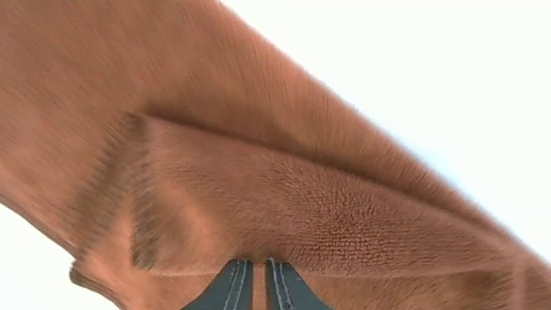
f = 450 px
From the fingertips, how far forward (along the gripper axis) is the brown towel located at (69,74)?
7.3 centimetres.

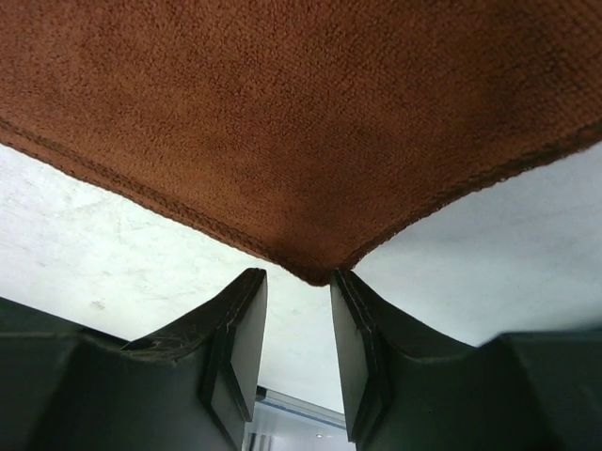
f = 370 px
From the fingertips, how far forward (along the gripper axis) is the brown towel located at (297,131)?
0.8 centimetres.

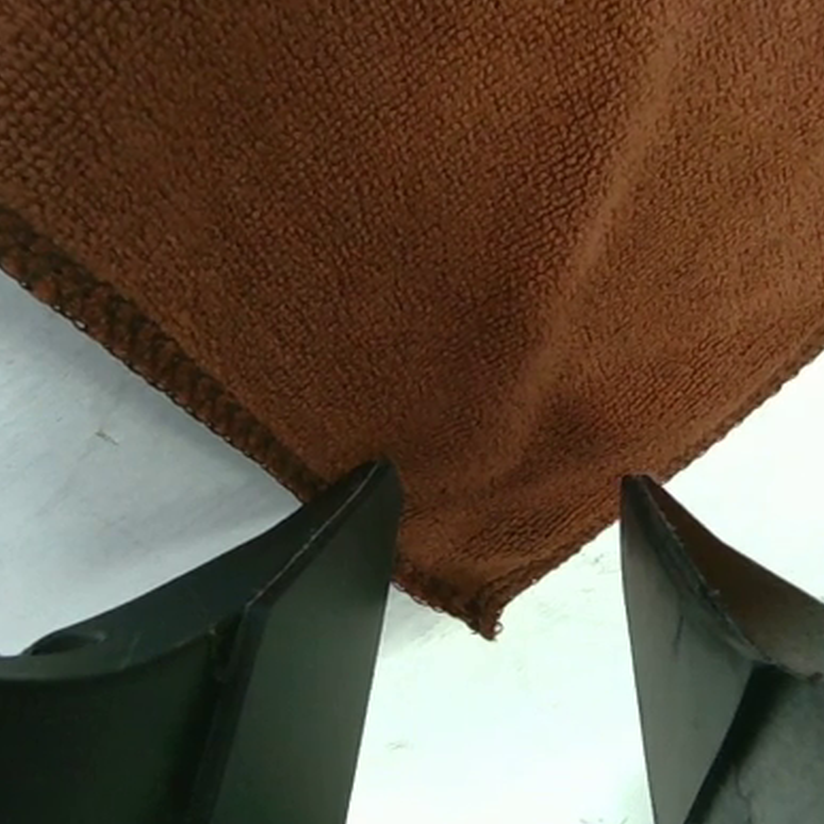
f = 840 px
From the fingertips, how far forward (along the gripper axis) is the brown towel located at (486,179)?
2.3 centimetres.

